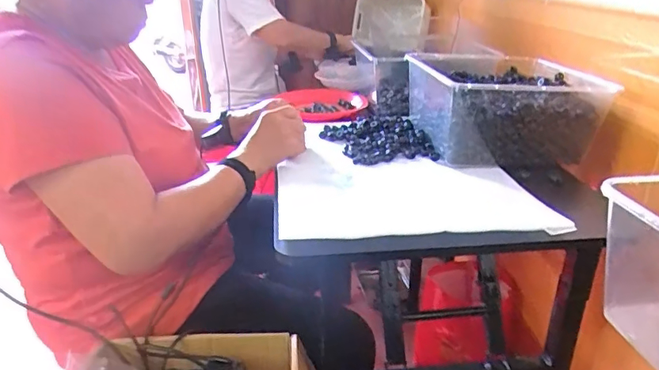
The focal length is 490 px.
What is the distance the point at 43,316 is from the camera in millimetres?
746

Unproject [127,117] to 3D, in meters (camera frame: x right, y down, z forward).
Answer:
(-0.299, -0.100, 0.724)

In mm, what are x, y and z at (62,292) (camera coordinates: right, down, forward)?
(-404, 162, 739)

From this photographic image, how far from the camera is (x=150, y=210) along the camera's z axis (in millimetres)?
659

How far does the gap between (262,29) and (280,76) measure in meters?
0.36

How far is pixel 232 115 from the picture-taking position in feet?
3.31

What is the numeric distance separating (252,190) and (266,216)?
0.07 metres

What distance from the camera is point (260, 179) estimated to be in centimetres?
83.9

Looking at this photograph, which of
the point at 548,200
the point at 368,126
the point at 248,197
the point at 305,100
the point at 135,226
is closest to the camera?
the point at 135,226

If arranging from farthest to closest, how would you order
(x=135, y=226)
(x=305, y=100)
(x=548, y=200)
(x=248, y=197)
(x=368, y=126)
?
(x=305, y=100)
(x=368, y=126)
(x=248, y=197)
(x=548, y=200)
(x=135, y=226)

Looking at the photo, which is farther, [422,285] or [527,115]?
[422,285]

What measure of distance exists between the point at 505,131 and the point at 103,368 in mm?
688

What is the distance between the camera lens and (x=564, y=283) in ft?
2.28

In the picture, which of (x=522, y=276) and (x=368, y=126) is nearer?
(x=368, y=126)

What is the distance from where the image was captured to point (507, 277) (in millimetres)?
1382

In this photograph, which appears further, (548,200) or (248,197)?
(248,197)

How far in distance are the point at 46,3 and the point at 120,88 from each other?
0.15 m

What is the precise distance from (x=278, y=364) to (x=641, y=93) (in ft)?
2.43

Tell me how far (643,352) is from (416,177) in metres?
0.48

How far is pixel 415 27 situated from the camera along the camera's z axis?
80.06 inches

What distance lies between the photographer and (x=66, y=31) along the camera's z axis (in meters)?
0.70

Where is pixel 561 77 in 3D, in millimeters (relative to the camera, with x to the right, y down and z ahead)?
(461, -215, 973)

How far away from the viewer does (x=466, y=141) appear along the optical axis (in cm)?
80.9
